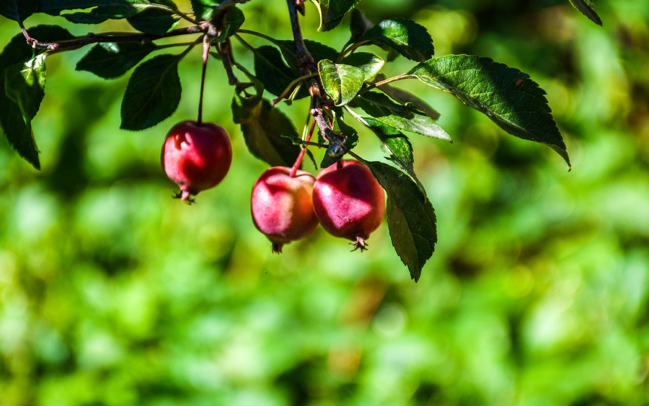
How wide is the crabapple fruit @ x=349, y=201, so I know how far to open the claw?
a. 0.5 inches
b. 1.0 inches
b. 1.0 inches
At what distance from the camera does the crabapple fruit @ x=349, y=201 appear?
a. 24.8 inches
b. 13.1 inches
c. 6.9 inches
b. 13.1 inches
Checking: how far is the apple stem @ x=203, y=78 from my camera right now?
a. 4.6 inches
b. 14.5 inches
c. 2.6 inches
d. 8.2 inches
b. 14.5 inches
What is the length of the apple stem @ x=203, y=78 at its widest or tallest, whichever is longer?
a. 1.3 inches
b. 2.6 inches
a. 1.3 inches
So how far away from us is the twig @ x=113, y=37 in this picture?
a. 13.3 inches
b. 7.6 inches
a. 13.3 inches
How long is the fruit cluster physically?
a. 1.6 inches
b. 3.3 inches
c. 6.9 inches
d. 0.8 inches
b. 3.3 inches
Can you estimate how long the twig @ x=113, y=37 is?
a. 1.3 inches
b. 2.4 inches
b. 2.4 inches
